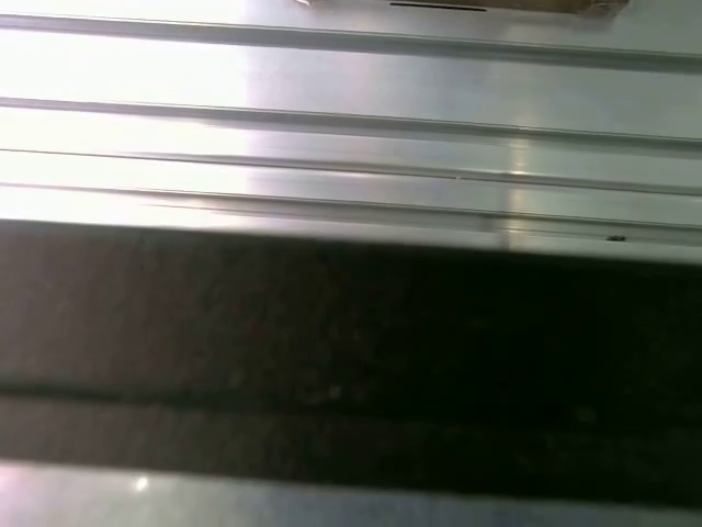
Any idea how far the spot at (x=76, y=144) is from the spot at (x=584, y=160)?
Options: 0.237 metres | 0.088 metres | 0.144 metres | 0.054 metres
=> 0.237 metres
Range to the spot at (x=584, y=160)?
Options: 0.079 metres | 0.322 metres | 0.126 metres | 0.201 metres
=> 0.201 metres
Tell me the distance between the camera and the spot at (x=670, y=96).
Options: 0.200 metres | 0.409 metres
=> 0.200 metres
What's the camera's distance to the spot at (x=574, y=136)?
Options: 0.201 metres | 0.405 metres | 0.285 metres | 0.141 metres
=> 0.201 metres
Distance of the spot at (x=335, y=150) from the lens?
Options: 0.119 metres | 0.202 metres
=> 0.202 metres
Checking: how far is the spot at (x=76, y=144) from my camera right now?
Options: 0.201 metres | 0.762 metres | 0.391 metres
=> 0.201 metres
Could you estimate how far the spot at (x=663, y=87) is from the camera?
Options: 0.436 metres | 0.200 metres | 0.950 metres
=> 0.200 metres
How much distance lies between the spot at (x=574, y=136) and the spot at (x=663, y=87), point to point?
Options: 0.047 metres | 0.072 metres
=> 0.047 metres
